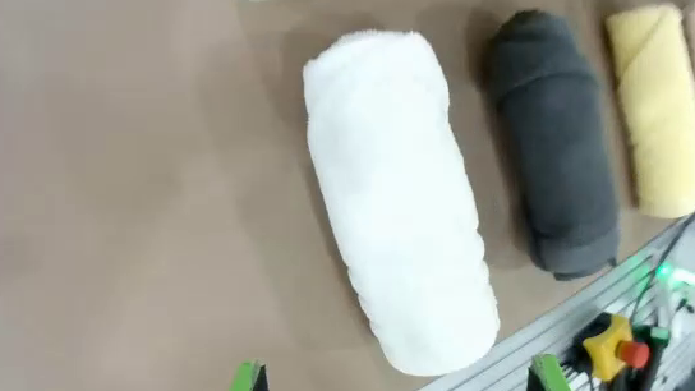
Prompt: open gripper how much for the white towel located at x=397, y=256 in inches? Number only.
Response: 3.4

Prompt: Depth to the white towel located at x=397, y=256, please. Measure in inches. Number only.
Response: 10.2

